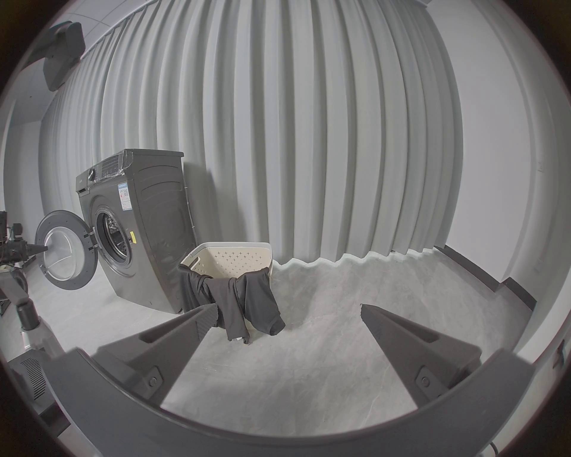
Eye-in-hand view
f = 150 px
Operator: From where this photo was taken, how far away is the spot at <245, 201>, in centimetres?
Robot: 103.8 cm
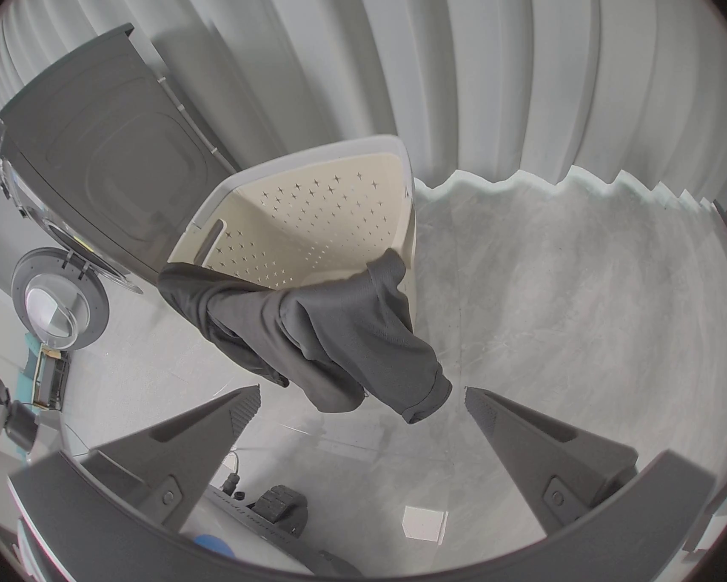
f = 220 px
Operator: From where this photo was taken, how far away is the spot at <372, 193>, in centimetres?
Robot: 36.1 cm
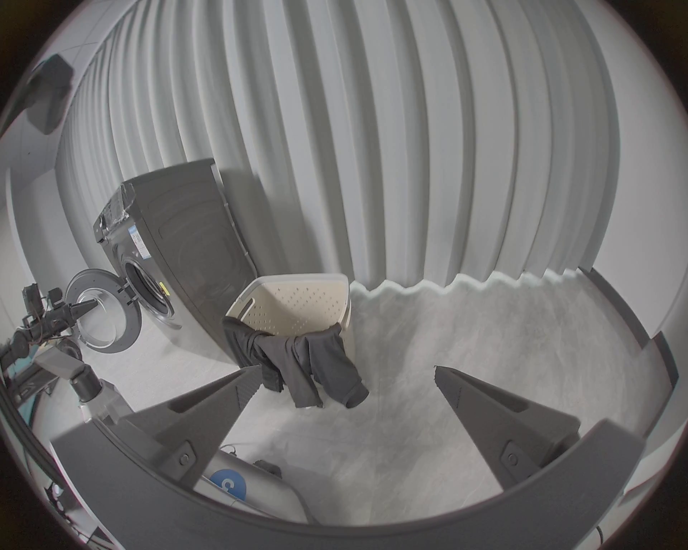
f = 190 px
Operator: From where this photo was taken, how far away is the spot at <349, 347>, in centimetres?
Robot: 59.9 cm
